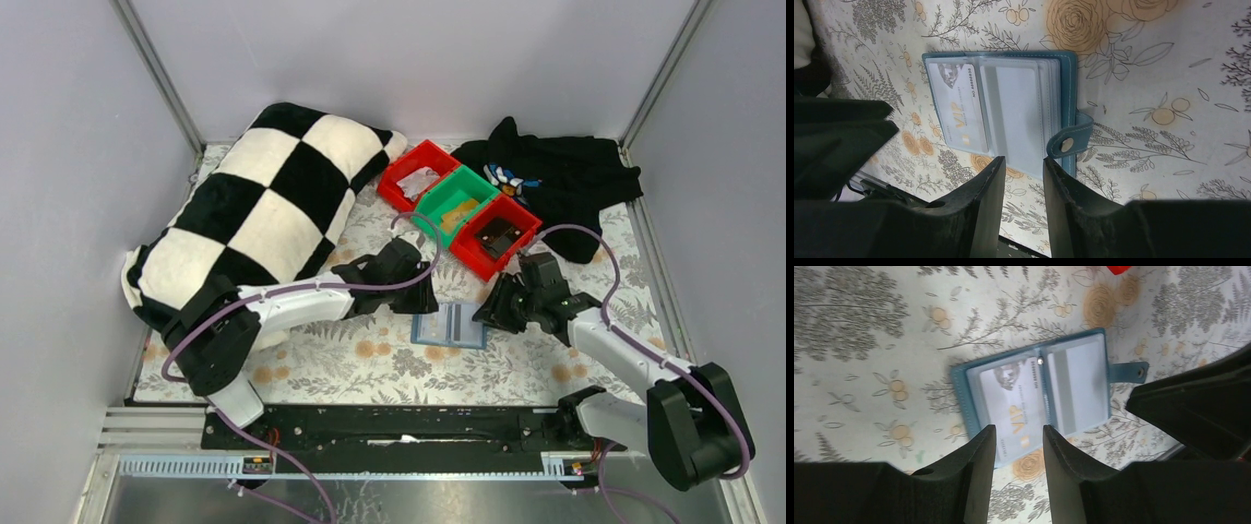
- How far left/right must the TCP travel to sit in line with the VIP credit card @ 1013,411 (meters)?
- left 0.007 m
- Does the TCP fall short of the VIP credit card @ 1013,411 after 0.02 m along its heading? True or false?
- true
